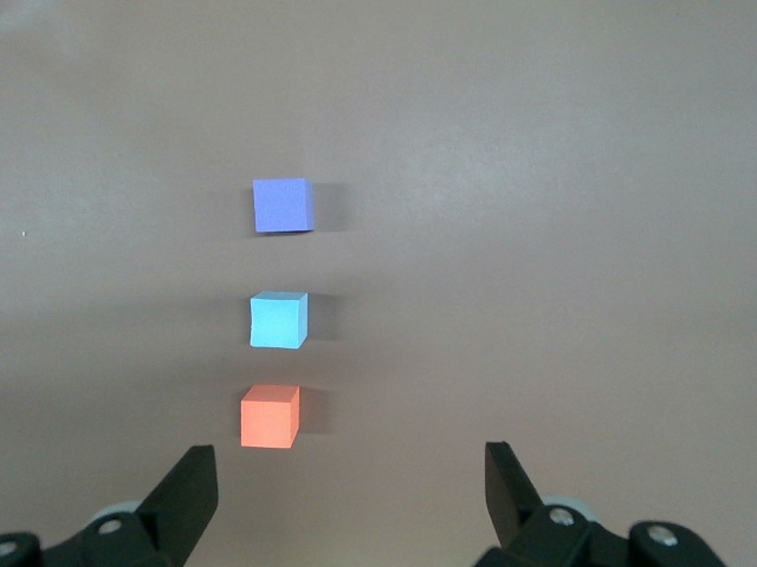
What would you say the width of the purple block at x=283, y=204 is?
6.6 centimeters
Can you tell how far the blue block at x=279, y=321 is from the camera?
53.4 centimeters
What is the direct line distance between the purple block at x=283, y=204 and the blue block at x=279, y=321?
13.5 centimeters
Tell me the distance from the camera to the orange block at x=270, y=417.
55.9 centimeters
